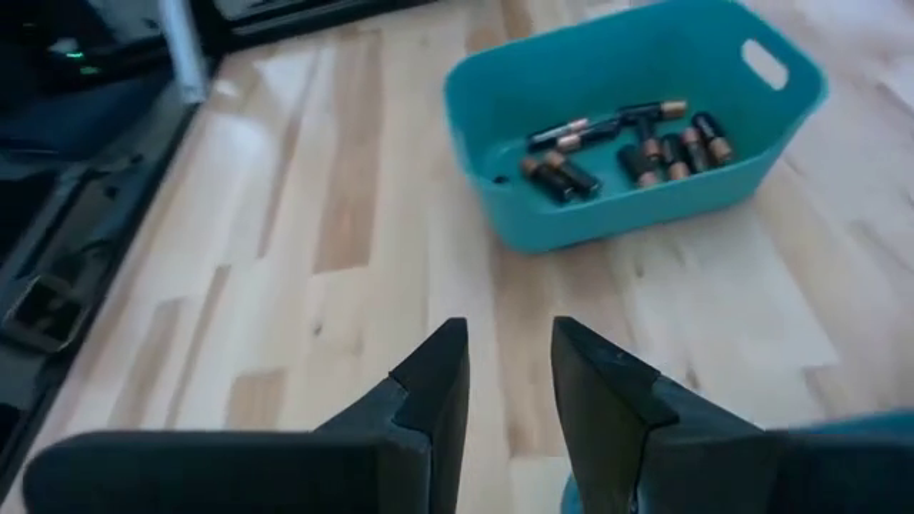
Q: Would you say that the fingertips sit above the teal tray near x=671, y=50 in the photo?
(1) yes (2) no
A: 2
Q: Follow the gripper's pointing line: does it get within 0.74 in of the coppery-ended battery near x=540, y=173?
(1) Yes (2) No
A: 2
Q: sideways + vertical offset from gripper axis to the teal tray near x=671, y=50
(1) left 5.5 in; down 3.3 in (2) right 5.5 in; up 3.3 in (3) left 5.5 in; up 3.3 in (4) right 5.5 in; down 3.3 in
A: 2
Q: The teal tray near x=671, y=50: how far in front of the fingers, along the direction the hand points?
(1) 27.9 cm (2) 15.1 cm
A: 1
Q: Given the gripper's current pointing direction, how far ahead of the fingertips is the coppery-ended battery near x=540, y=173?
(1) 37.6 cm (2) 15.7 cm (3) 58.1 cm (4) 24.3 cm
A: 4
